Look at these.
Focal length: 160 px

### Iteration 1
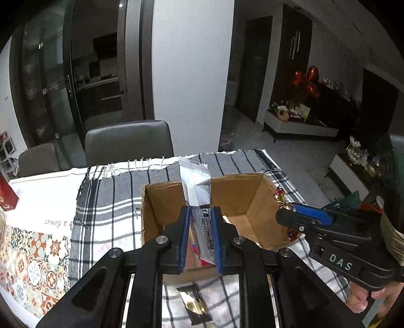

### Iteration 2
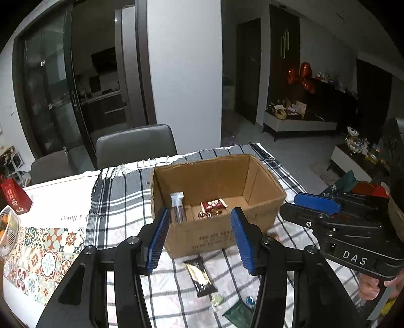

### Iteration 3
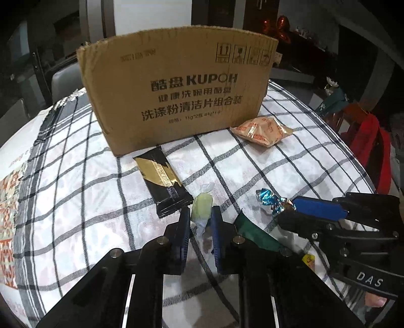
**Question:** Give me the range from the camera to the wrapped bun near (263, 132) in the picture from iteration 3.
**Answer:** Around 18.9 cm.

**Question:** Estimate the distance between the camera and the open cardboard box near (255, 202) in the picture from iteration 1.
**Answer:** Around 33.4 cm.

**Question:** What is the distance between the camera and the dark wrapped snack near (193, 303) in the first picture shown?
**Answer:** Around 21.9 cm.

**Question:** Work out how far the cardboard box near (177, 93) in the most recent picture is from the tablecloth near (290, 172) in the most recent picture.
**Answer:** Around 18.3 cm.

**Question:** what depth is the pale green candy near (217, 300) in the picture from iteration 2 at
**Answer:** Around 22.2 cm.

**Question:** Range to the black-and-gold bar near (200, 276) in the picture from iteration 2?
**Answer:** Around 26.6 cm.

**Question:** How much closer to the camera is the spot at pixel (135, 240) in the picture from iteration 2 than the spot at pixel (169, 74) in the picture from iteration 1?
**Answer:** 90.3 cm.

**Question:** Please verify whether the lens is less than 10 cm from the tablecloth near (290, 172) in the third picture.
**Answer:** No.

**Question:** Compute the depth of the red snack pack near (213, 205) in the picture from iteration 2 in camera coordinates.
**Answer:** Around 39.6 cm.

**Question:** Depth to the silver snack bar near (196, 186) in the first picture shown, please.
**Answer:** Around 11.1 cm.

